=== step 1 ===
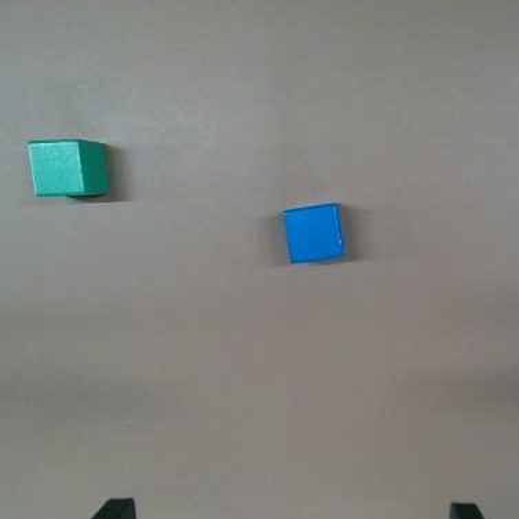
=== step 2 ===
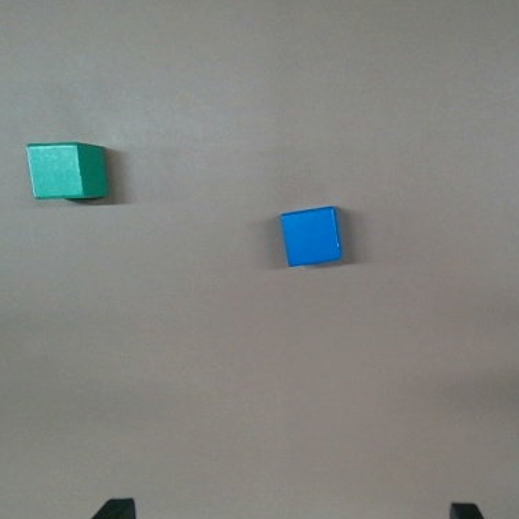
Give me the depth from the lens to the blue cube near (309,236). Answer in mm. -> 501
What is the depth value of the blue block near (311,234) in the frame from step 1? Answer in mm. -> 500
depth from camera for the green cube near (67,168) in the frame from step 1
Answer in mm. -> 487
